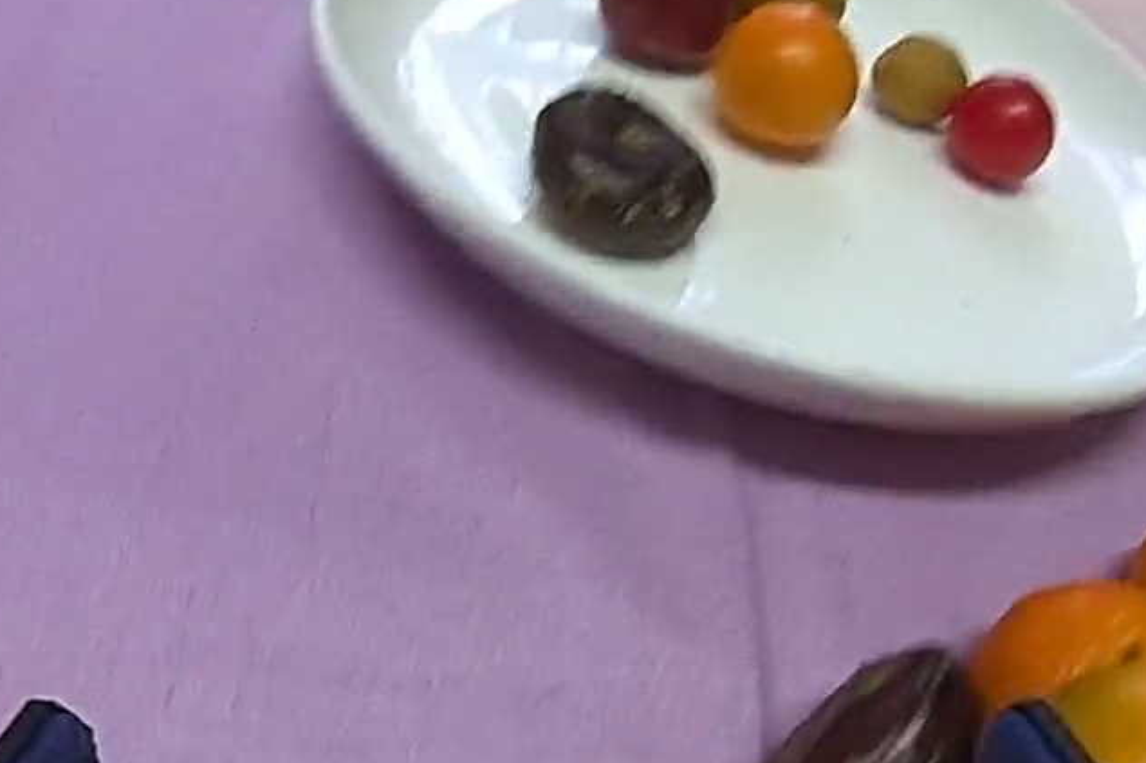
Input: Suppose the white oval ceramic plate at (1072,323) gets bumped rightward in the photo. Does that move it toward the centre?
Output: No
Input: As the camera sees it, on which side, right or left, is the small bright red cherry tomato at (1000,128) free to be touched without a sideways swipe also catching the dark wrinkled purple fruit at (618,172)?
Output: Right
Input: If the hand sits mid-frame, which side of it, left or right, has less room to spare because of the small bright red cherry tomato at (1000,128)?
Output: Right
